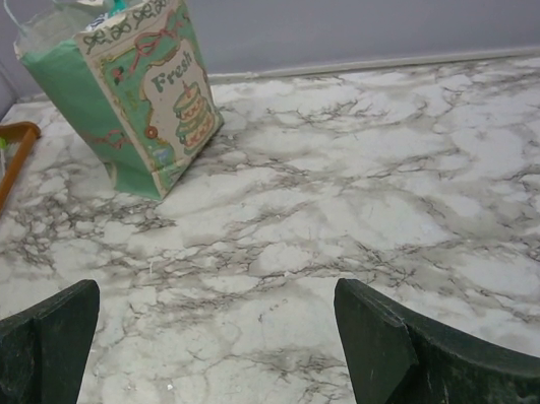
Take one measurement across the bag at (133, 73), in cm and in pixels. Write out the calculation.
Real span: about 21.7 cm
Edge pixels: (69, 122), (192, 29)
Span in pixels = sqrt((192 - 69)^2 + (122 - 29)^2) = 154 px
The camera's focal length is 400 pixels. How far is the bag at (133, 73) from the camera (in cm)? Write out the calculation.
Distance from the camera = focal length * real span / span in pixels = 400 * 21.7 / 154 = 56.4 cm
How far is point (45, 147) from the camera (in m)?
0.801
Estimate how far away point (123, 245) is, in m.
0.600
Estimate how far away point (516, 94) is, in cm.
56.0
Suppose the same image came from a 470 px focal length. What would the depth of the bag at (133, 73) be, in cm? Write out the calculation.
Distance from the camera = focal length * real span / span in pixels = 470 * 21.7 / 154 = 66.2 cm
